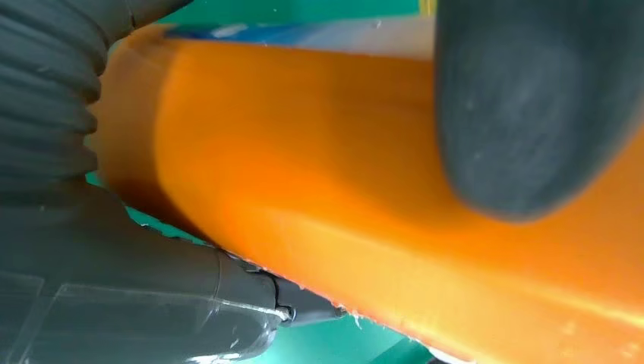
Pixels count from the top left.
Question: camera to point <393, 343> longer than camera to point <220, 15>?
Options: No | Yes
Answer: Yes

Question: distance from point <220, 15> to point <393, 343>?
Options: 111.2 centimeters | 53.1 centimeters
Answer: 53.1 centimeters

